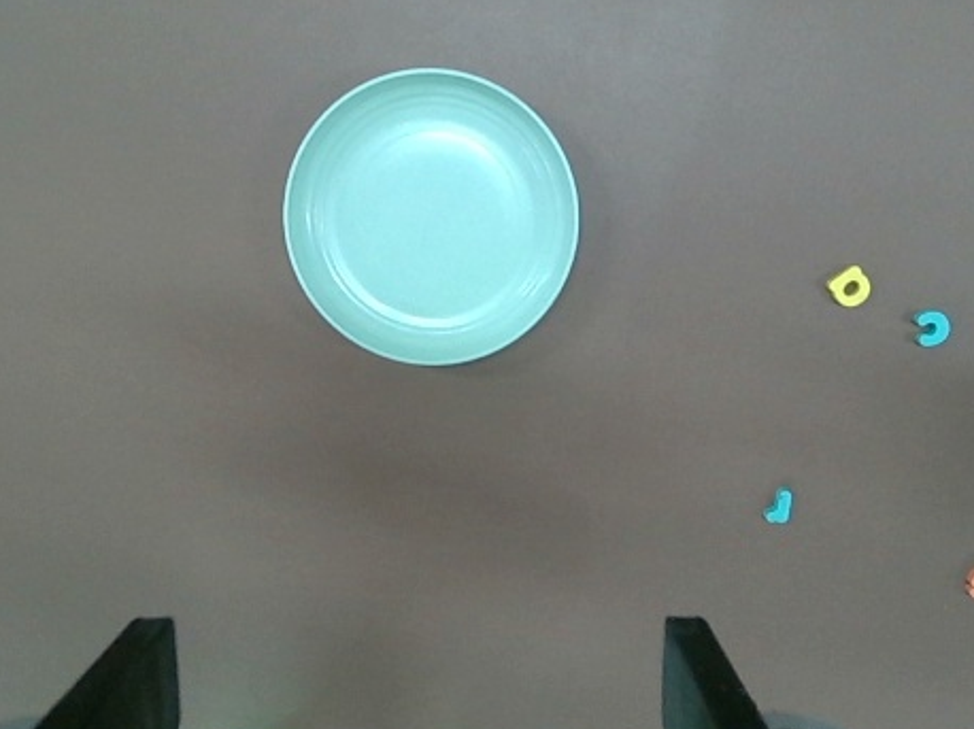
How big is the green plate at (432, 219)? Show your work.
Actual size ≈ 19.7 cm
Edges: (365, 348), (497, 85)
Size in the image = √((497 − 365)² + (348 − 85)²) = 294 px
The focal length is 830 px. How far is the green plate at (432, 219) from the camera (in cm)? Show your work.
Depth = focal length × actual size / size in the image = 830 × 19.7 / 294 = 55.6 cm
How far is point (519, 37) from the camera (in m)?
0.550
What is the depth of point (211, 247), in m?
0.586
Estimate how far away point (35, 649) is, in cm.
65.7
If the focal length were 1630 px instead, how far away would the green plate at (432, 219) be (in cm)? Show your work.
Depth = focal length × actual size / size in the image = 1630 × 19.7 / 294 = 109.2 cm
